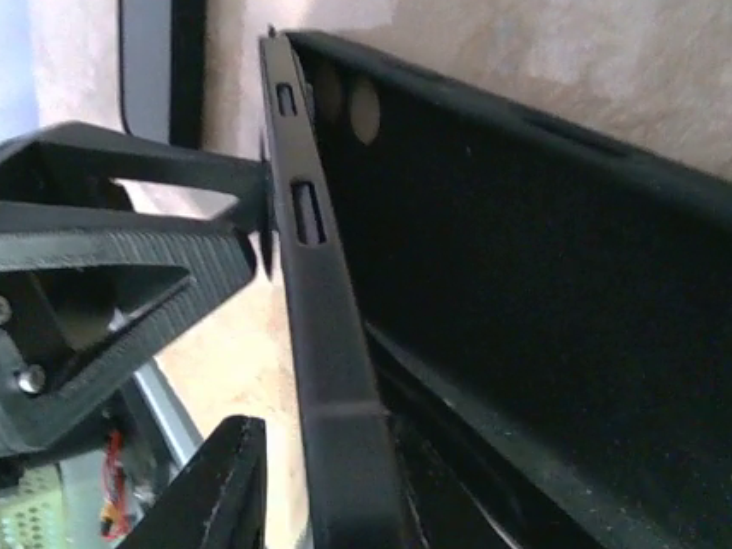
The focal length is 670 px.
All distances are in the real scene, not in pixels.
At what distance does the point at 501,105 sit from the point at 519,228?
0.076 ft

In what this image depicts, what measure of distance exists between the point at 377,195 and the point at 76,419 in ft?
0.32

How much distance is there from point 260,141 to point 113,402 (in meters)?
0.28

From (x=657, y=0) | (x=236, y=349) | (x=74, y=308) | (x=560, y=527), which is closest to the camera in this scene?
(x=657, y=0)

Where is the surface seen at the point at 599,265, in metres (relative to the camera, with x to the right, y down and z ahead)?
(0.039, -0.002, 0.115)

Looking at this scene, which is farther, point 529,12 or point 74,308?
point 74,308

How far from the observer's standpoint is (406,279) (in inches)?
6.40

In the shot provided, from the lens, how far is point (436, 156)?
14.1 cm

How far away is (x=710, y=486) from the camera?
110mm

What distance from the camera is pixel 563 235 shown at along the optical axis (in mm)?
119

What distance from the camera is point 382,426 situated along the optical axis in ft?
0.25

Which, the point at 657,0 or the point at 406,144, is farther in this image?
the point at 406,144

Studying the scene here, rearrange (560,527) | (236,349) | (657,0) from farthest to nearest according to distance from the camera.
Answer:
(236,349) > (560,527) > (657,0)

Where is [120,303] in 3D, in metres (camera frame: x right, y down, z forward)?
(-0.082, 0.010, 0.221)

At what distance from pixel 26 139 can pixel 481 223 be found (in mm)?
146

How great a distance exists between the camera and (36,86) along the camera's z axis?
22.40 inches

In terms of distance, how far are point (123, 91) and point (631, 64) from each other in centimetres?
24.7

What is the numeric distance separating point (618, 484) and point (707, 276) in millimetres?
45

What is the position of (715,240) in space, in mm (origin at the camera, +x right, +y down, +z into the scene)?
(49, -5, 98)

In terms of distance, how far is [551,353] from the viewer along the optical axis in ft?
0.43

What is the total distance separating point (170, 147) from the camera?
0.20 m

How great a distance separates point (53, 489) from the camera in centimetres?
81.5
